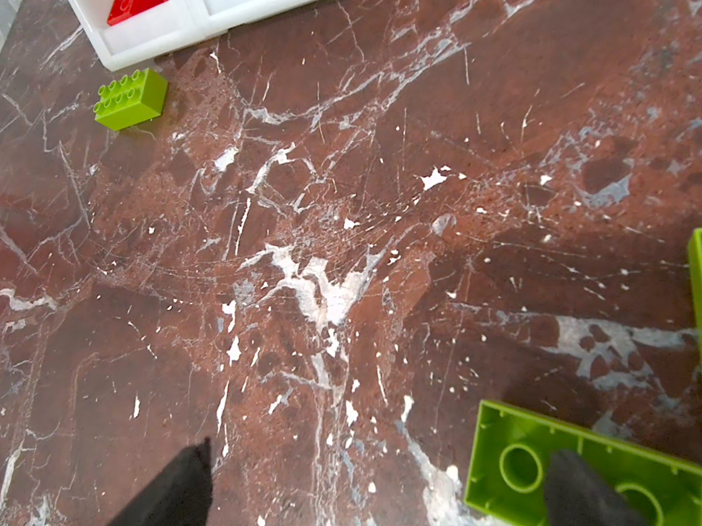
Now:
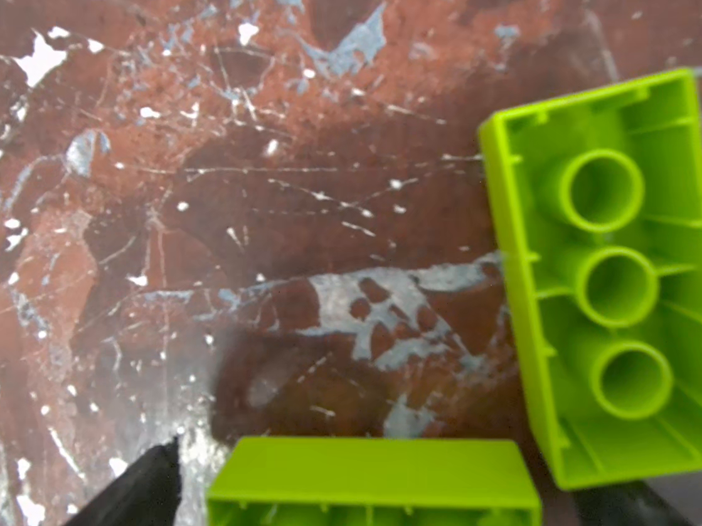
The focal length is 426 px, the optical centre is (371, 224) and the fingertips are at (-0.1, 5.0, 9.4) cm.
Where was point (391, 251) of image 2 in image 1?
[615, 312]
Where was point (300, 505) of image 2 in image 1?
[536, 426]
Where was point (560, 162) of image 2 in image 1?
out of view
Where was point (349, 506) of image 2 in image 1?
[567, 434]
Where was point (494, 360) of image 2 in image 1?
[687, 405]
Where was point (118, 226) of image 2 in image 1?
[448, 263]
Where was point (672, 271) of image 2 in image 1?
out of view
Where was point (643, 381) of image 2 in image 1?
out of view
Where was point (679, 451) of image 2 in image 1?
out of view
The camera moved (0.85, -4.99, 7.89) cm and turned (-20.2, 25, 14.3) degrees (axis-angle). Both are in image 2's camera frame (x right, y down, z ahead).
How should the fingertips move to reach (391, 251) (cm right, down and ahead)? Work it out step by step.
Match in image 1: (615, 312)
Lens distortion: small
Corrected for the turn = (615, 312) rotated by (20.2, -25, -14.3) degrees = (402, 124)
Disparity in y = 124 - 251 = -127 px
Pixels from centre = 124 - 224 = -100 px
Depth = (focal length * move down - pixels from centre * move ahead) / disparity = (426 * (-4.99) - (-100) * 7.89) / (-127) = (-2125.74 - (-789)) / (-127) = -1336.74 / (-127) = 10.5 cm
Right of the camera = (x - centre x) * depth / focal length = (391 - 371) * 10.5 / 426 = 0.5 cm
Down from the camera = (y - centre y) * depth / focal length = (251 - 224) * 10.5 / 426 = 0.7 cm
Offset = (right, down, depth) - fingertips = (0.5, 0.7, 10.5) - (-0.1, 5.0, 9.4) = (0.6, -4.3, 1.1) cm
Is that point where the fingertips would close? no
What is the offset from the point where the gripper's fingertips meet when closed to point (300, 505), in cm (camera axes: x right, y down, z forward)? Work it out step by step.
Match in image 1: (536, 426)
Lens distortion: small
Corrected for the turn = (536, 426) rotated by (20.2, -25, -14.3) degrees = (358, 236)
Disparity in y = 236 - 505 = -269 px
Pixels from centre = 236 - 224 = 12 px
Depth = (focal length * move down - pixels from centre * move ahead) / disparity = (426 * (-4.99) - 12 * 7.89) / (-269) = (-2125.74 - 94.68) / (-269) = -2220.42 / (-269) = 8.3 cm
Right of the camera: about -1.4 cm
Down from the camera: about 5.1 cm
Offset = (right, down, depth) - fingertips = (-1.4, 5.1, 8.3) - (-0.1, 5.0, 9.4) = (-1.3, 0.1, -1.1) cm
Is that point where the fingertips would close? yes
